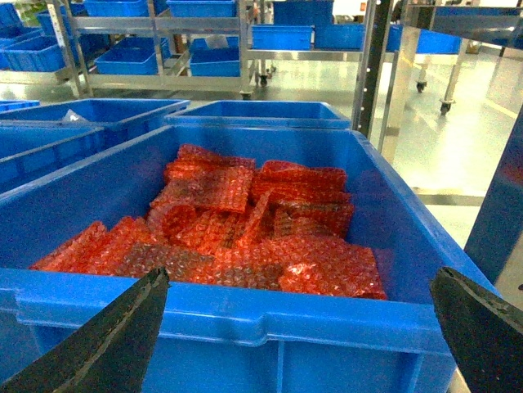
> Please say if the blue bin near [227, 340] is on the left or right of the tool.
left
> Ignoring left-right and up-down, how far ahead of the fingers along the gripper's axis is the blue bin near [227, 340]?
approximately 2.1 cm
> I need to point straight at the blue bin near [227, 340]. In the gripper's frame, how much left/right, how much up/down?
left: 2.7 cm, down: 5.7 cm
